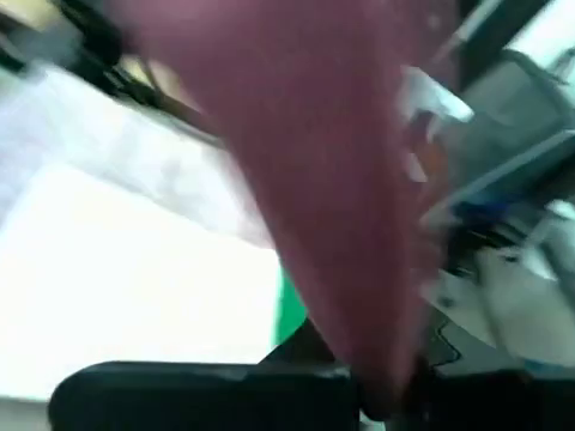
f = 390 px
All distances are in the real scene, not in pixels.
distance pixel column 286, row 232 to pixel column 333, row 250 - 0.01 m
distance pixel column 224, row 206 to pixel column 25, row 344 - 0.17 m
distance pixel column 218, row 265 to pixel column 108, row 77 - 0.31 m
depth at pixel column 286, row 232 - 0.07 m
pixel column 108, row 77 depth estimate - 0.46 m
